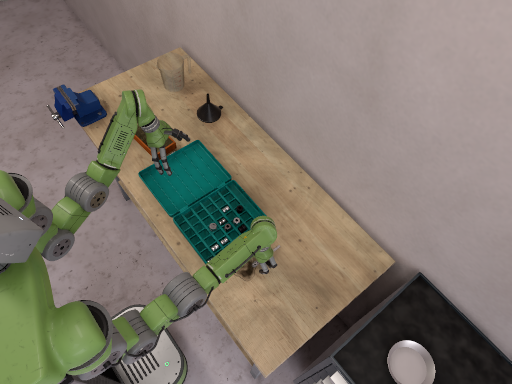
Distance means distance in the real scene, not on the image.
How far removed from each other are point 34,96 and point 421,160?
2.940m

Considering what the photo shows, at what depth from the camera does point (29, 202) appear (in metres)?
0.920

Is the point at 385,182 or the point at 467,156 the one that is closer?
the point at 467,156

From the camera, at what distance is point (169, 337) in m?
1.915

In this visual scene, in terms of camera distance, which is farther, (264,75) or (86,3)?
(86,3)

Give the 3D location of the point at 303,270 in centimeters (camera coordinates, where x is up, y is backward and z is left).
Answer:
(-29.3, -145.1, -17.8)

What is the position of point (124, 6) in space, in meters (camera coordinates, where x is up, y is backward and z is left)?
(1.149, -2.404, 0.814)

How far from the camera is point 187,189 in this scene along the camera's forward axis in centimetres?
158.1

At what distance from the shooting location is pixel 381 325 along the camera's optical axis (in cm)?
130.5

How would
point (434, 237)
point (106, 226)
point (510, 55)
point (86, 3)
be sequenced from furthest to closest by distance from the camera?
point (86, 3) → point (106, 226) → point (434, 237) → point (510, 55)

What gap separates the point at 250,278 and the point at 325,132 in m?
0.601

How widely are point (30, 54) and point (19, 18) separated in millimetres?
508

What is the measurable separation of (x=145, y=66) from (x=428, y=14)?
1452 millimetres

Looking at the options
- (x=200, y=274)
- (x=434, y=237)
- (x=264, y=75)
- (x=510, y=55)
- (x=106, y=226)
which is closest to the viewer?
(x=510, y=55)

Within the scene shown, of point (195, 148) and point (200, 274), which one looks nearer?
point (200, 274)

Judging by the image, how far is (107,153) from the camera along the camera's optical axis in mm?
1166

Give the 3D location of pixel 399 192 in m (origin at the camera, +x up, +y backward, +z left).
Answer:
(-0.002, -1.270, -0.469)

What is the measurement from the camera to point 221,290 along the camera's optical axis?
139.4 cm

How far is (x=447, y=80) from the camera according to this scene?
0.923m

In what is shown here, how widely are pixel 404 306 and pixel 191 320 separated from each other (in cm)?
127.5

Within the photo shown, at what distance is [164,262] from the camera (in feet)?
7.771

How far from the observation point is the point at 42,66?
3.153 m

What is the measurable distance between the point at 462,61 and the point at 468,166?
277mm
